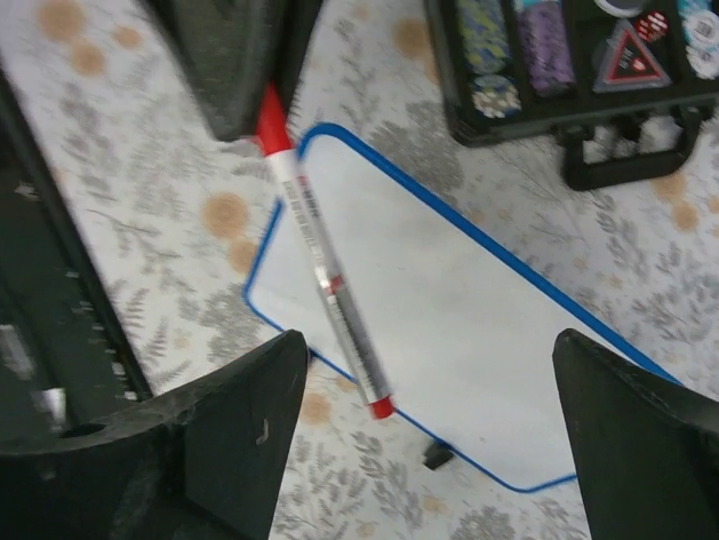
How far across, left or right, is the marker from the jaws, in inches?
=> Left by 2.1 inches
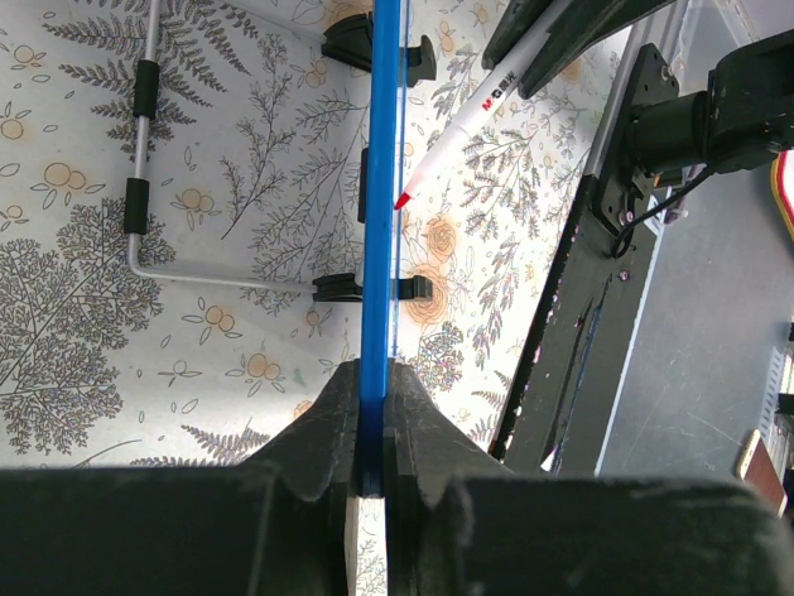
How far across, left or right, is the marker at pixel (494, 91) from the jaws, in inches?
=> Right by 1.5 inches
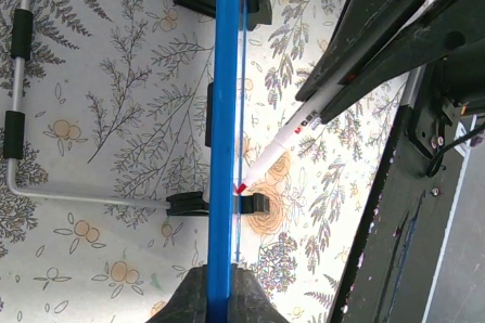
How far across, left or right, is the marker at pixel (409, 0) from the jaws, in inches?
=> Right by 2.9 inches
